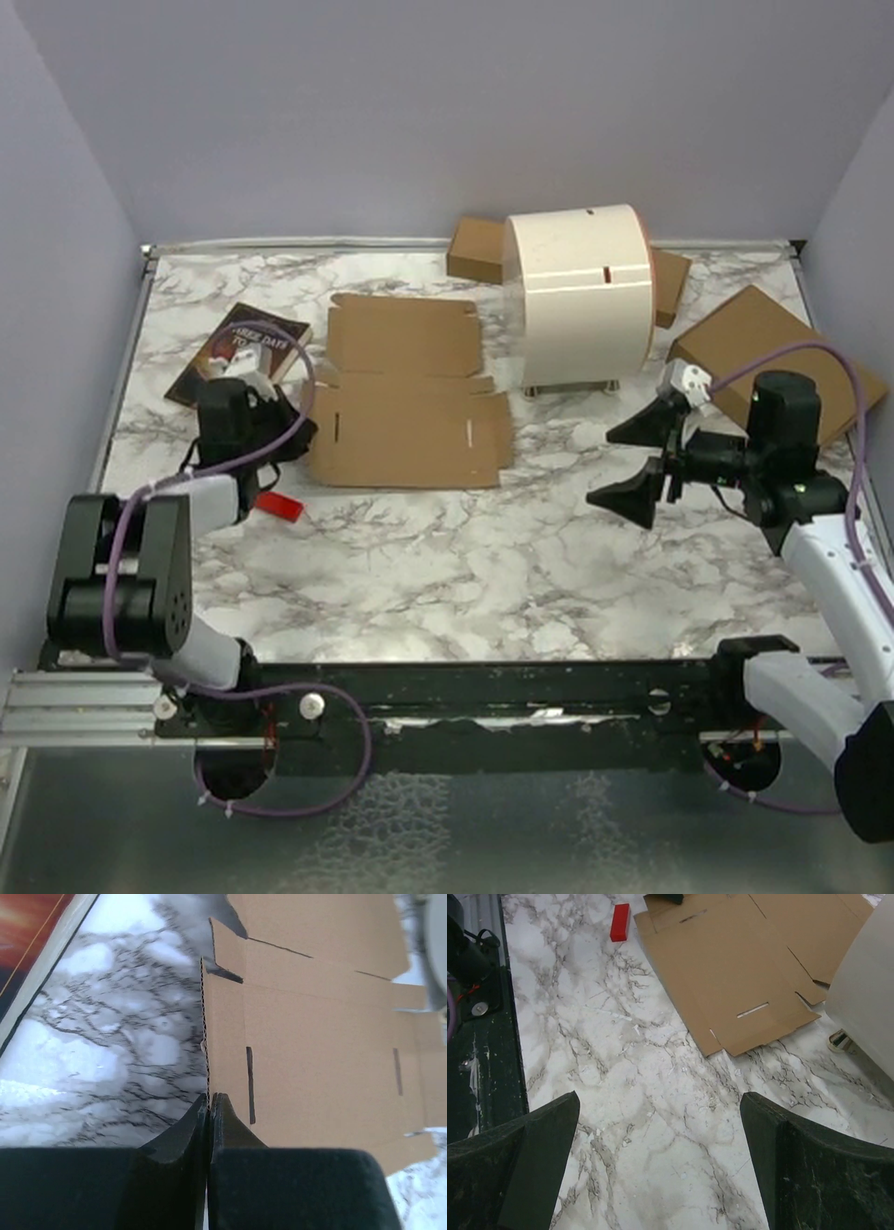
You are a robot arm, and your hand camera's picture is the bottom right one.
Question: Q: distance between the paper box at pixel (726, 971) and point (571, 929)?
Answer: Around 32.0 centimetres.

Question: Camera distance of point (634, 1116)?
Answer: That's 34.4 centimetres.

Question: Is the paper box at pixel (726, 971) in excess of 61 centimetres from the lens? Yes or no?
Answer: no

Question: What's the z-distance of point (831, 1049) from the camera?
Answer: Around 34.3 centimetres.

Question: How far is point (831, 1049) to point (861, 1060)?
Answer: The distance is about 3.6 centimetres.

